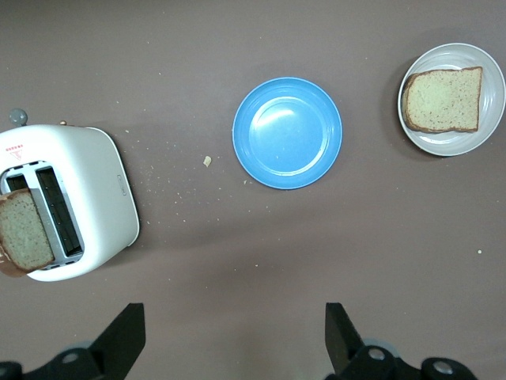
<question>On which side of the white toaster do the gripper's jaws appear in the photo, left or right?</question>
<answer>right</answer>
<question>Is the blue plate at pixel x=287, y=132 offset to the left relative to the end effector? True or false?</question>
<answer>false</answer>
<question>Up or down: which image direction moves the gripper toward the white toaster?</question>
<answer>up</answer>
